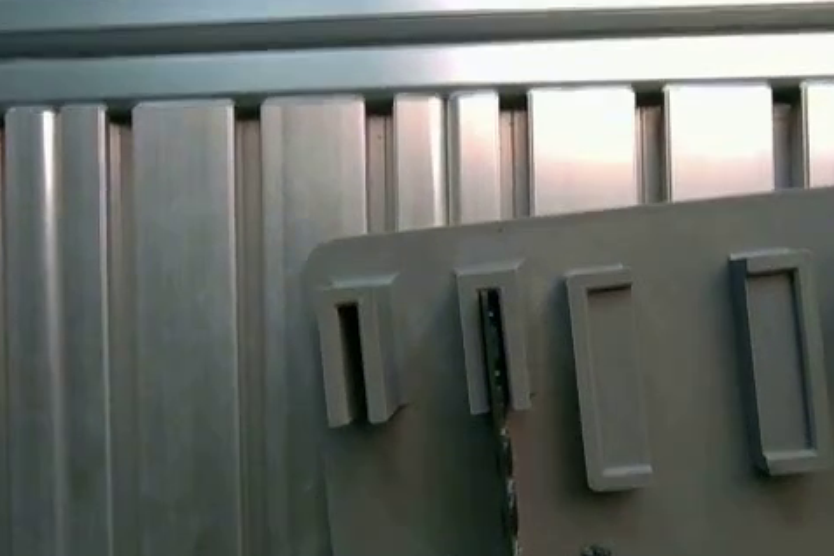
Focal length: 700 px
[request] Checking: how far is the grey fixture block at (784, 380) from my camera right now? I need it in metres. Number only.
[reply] 0.185
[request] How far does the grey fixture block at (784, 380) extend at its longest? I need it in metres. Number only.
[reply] 0.059
